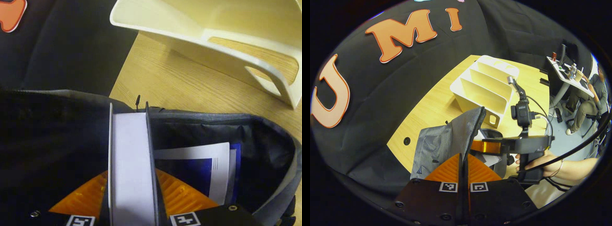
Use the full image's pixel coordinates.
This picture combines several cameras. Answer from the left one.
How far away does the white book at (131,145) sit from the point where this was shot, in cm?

Maybe 13.0 cm.

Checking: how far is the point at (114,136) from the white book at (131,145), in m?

Around 0.016 m.

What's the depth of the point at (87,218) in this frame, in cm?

6.7 cm.

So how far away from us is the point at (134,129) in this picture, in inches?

About 5.4 in.

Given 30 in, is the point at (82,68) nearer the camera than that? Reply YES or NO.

YES

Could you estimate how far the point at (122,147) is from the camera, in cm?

12.9 cm from the camera.

